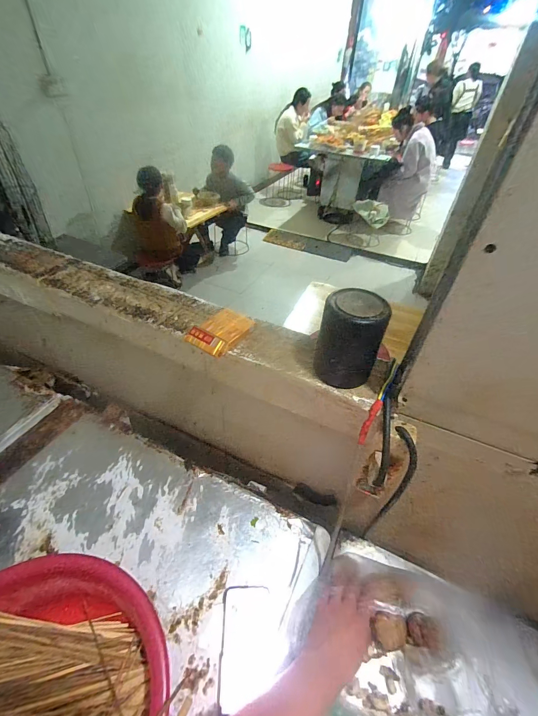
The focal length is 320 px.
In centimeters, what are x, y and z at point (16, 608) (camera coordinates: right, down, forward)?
(-37.6, 37.4, 48.0)

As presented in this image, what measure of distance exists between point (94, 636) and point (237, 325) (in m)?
0.517

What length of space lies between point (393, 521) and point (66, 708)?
59.4 centimetres

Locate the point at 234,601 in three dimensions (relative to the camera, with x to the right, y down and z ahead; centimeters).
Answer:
(-6.1, 42.7, 56.4)

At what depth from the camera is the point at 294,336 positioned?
562 mm

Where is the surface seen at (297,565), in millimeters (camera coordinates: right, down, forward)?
(55, 394, 611)

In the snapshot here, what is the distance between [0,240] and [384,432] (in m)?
0.959

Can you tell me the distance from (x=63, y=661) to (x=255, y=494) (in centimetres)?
39.1

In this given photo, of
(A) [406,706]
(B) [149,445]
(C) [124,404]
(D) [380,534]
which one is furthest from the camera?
(C) [124,404]

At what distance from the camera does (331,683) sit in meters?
0.445

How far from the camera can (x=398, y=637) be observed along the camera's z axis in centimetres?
58.4

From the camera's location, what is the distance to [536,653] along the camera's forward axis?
575 mm

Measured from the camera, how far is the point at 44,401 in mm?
920

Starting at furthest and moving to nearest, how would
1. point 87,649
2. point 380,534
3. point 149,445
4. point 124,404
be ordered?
point 124,404 > point 149,445 > point 380,534 > point 87,649

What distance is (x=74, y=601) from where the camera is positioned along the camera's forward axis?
0.538 meters

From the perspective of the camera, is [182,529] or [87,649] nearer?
[87,649]

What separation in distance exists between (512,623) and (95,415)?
3.379 ft

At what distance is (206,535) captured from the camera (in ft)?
2.128

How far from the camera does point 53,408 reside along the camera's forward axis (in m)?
0.895

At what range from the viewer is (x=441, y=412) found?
16.86 inches

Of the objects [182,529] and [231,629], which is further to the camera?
[182,529]

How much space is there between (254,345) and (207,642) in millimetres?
491

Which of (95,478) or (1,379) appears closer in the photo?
(95,478)
